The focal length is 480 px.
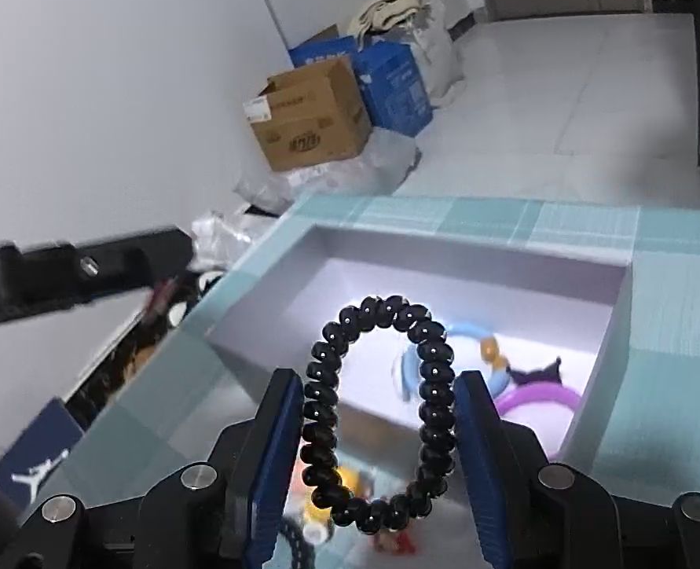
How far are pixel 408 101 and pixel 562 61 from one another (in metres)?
0.70

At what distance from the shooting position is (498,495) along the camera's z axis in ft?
0.25

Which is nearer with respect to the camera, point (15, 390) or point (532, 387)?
point (532, 387)

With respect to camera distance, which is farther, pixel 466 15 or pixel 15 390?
pixel 466 15

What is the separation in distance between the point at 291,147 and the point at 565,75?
998 mm

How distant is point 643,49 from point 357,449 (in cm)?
188.5

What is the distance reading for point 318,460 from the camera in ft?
0.37

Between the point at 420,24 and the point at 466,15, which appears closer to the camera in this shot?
the point at 420,24

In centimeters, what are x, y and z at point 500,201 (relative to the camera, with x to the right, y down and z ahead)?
(11.1, -6.1, 34.4)

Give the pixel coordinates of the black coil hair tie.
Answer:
(380, 410)

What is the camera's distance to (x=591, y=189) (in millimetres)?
974

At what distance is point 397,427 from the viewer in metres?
0.16

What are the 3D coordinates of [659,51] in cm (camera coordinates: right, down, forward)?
(113.6, -85.1, 136.9)

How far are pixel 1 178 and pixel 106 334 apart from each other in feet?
1.47

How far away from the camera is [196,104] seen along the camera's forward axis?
1.14m

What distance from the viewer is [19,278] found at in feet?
0.37

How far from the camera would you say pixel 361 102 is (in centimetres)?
122.9

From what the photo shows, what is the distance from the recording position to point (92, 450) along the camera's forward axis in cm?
29.3
